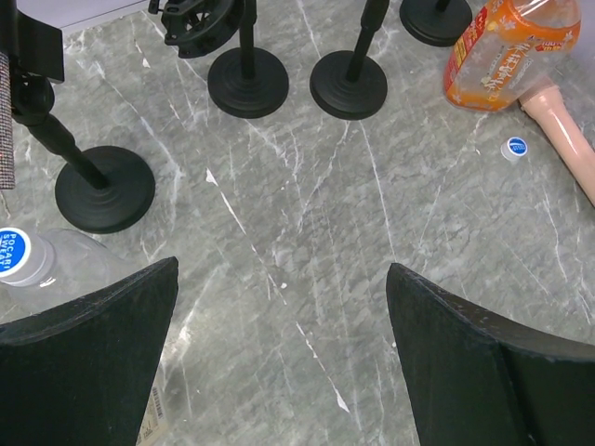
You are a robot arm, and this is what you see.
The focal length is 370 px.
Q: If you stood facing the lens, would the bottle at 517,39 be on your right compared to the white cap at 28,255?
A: No.
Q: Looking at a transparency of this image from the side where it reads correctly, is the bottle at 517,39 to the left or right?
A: Right.
